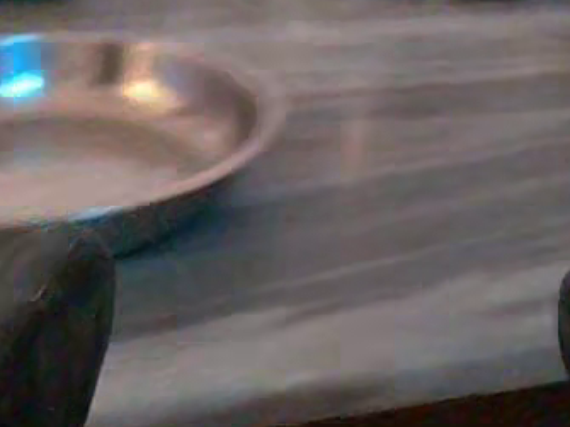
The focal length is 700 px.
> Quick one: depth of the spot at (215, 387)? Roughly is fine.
I'd say 17 cm.
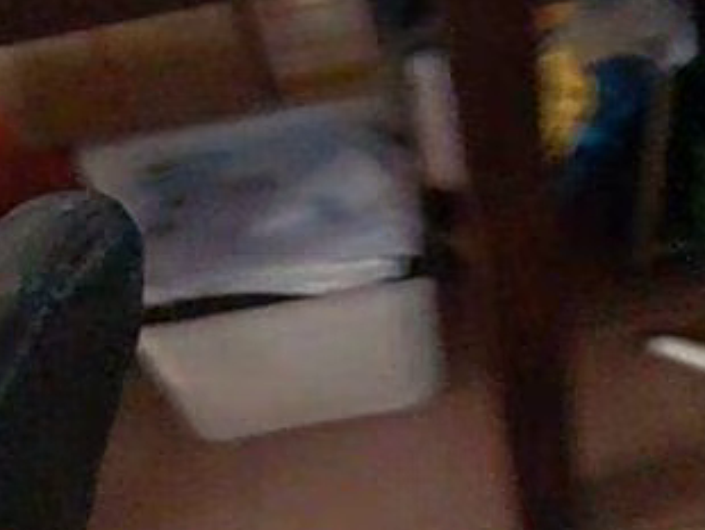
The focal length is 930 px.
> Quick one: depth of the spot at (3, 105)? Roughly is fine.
I'd say 106 cm.
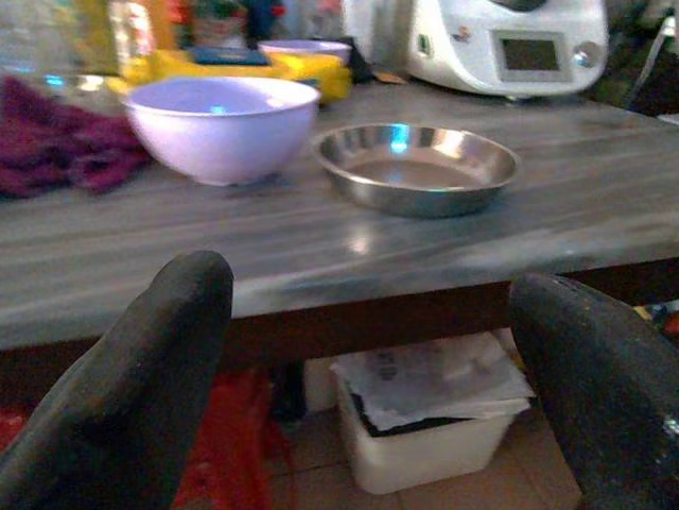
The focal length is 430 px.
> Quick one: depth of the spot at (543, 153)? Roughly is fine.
I'd say 43 cm.
